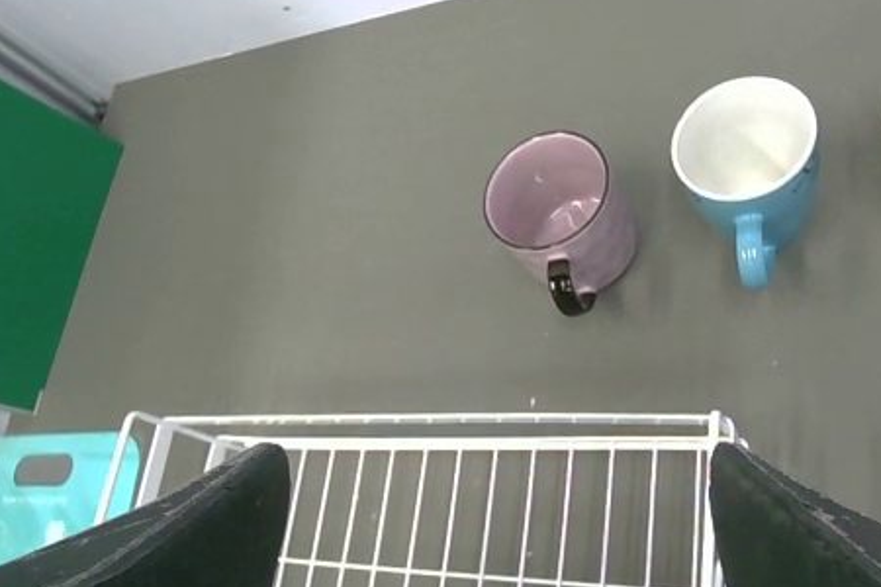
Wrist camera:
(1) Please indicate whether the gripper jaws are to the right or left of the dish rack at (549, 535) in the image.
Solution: left
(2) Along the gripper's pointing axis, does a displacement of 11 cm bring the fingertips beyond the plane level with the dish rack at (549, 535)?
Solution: no
